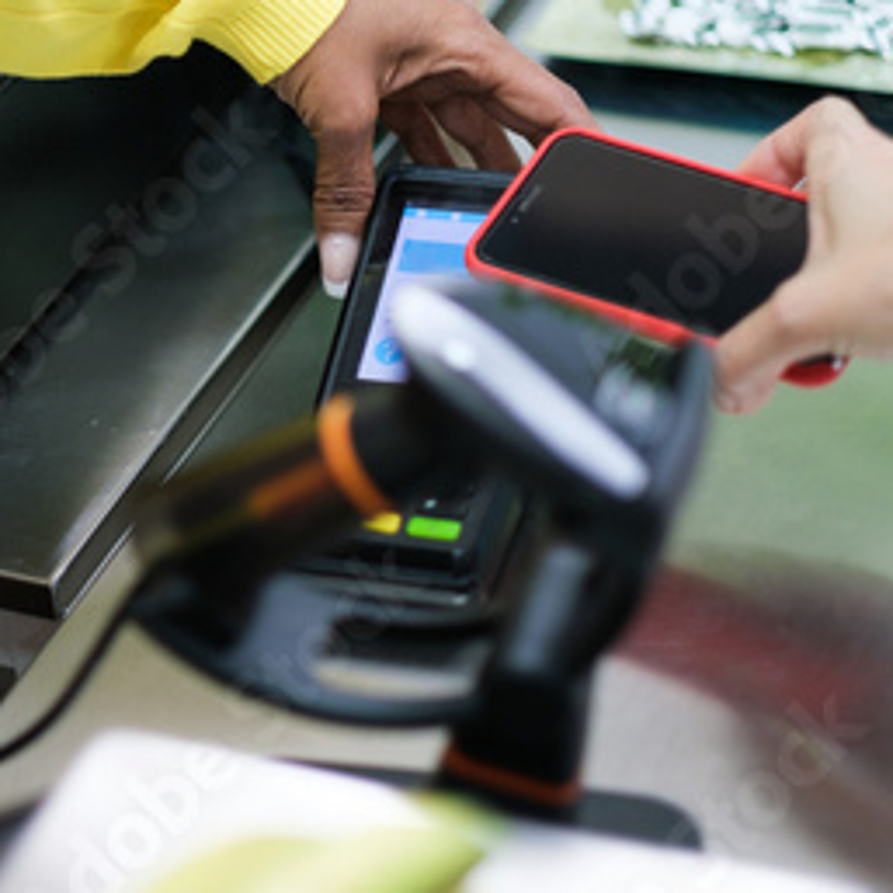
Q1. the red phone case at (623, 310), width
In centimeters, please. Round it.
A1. 6 cm

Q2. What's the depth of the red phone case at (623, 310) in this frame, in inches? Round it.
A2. 40 in

